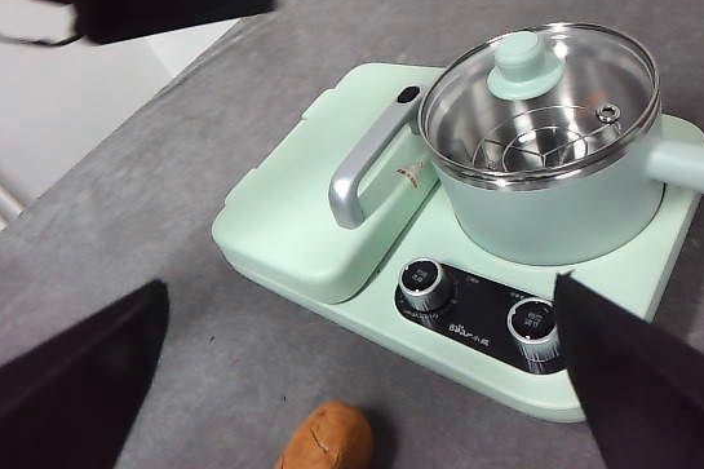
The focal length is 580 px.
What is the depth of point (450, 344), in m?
0.388
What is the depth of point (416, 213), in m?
0.480
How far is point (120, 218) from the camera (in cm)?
74.9
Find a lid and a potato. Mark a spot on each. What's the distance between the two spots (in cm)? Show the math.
Lid: pixel (540, 106), depth ≈ 38.4 cm
Potato: pixel (333, 439), depth ≈ 38.0 cm
Difference across the image ≈ 25.6 cm
Depth difference = 38.4 − 38.0 = 0.4 cm
Distance = √(difference across the image² + depth difference²) = √(25.6² + 0.4²) = 25.6 cm
